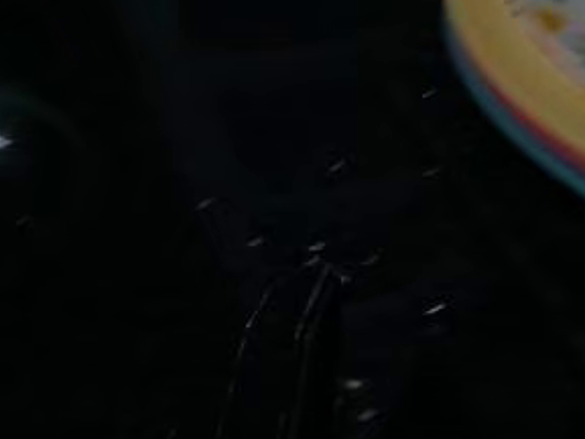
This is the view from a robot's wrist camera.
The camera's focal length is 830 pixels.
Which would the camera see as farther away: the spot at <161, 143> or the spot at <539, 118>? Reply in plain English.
The spot at <161, 143>, it's more distant.
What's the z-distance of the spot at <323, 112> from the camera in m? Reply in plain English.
Roughly 0.202 meters from the viewpoint.
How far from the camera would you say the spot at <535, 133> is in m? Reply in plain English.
0.155 meters, roughly.
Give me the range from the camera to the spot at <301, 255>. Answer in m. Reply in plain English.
0.169 meters.
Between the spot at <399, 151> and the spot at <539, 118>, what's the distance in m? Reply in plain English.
~0.039 meters
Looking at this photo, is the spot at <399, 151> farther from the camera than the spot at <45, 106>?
No
